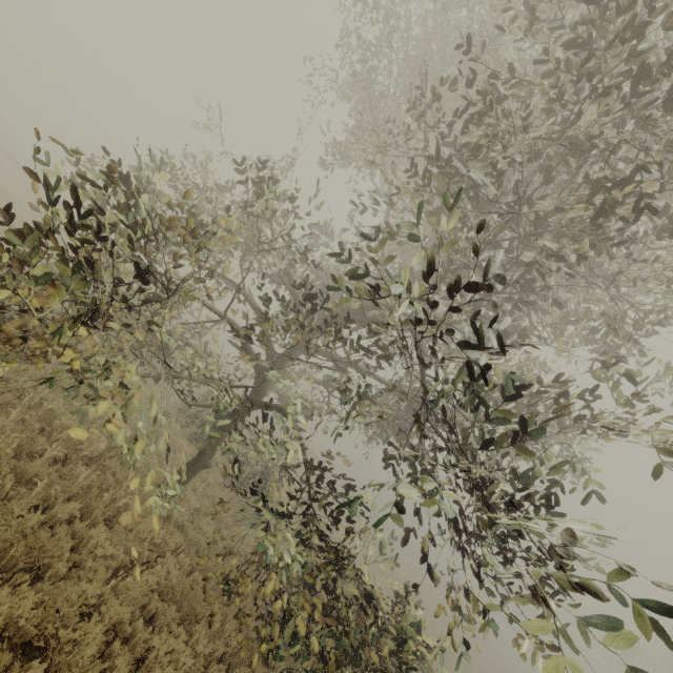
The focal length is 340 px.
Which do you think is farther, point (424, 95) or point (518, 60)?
point (518, 60)

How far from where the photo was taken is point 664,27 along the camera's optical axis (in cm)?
309

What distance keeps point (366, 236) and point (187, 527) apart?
30.6ft

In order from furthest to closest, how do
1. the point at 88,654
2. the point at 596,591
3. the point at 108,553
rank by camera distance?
1. the point at 108,553
2. the point at 88,654
3. the point at 596,591

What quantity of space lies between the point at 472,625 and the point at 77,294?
20.7 feet

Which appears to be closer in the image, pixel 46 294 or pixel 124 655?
pixel 46 294

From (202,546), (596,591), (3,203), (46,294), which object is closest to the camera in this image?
(596,591)

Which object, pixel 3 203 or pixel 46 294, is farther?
pixel 3 203

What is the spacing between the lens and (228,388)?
22.0ft

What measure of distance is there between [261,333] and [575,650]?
17.7ft

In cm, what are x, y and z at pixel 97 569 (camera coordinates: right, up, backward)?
(-423, -412, -595)

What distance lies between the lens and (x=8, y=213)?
3637 mm

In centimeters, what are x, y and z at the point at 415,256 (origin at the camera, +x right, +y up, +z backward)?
(57, 58, -243)

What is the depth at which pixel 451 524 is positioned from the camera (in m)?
4.65

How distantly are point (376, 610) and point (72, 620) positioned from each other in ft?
15.4

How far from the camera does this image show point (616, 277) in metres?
5.16

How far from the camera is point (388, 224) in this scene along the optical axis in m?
5.52

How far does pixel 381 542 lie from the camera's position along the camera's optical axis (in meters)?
6.87

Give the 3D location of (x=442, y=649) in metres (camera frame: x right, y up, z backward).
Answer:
(1.10, -3.25, -3.50)

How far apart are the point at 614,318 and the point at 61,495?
10.3 metres

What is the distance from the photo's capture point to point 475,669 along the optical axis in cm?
2294

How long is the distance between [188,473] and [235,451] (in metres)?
3.37
